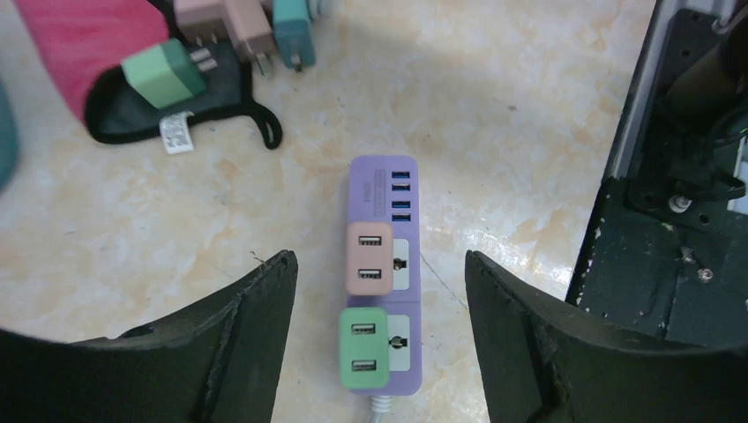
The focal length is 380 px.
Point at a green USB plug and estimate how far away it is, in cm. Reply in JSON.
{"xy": [162, 70], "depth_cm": 28.1}
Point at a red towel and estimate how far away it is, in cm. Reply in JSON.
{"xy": [89, 33], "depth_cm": 32.2}
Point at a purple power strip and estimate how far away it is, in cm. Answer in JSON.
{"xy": [372, 194], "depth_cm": 26.5}
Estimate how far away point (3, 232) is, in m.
0.291
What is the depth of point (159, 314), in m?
0.273
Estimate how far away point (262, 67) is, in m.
0.315
